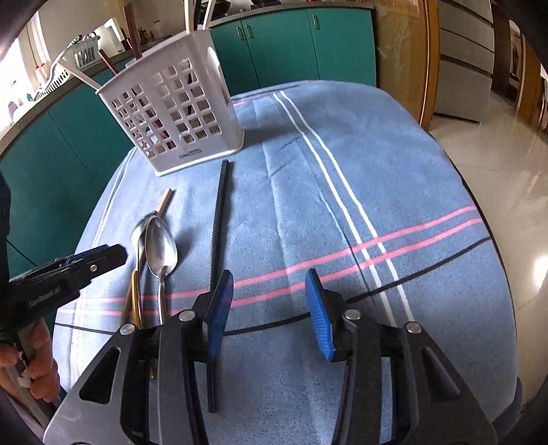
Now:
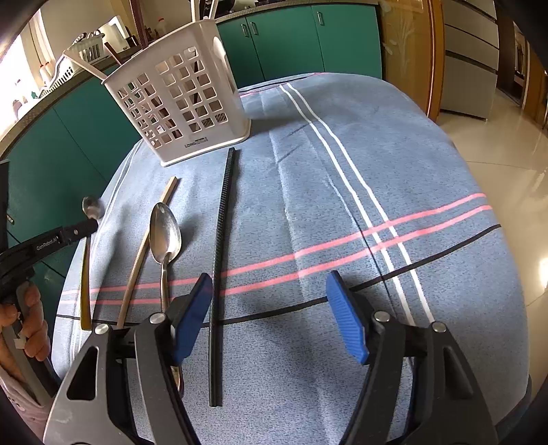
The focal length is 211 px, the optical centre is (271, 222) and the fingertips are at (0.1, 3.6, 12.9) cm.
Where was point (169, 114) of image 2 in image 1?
[163, 125]
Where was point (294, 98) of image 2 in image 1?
[287, 108]
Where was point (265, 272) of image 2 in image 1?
[258, 287]
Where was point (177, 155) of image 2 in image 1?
[171, 165]
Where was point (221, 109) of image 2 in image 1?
[214, 121]
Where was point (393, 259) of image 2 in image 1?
[381, 275]
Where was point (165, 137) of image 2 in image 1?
[160, 147]
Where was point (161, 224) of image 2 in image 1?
[157, 237]
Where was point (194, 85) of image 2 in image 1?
[188, 97]
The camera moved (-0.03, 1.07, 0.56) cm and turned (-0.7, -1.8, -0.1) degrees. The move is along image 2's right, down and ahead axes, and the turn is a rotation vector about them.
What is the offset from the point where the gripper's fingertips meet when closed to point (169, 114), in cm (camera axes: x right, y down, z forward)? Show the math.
In image 1: (163, 125)
Lens distortion: too large to triangulate
Depth ≈ 20.2 cm
Right of the camera ≈ -11.9 cm
Down from the camera ≈ -12.6 cm
From the fingertips = (right, down, depth) - fingertips = (-11.9, -12.6, 20.2) - (0.1, 3.6, 12.9) = (-12.0, -16.2, 7.3) cm
Between the fingers? no
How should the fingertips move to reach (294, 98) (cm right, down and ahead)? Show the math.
In image 1: (287, 108)
Lens distortion: too large to triangulate
Depth ≈ 27.8 cm
Right of the camera ≈ 3.4 cm
Down from the camera ≈ -18.7 cm
From the fingertips = (right, down, depth) - fingertips = (3.4, -18.7, 27.8) - (0.1, 3.6, 12.9) = (3.3, -22.3, 14.9) cm
Between the fingers? no
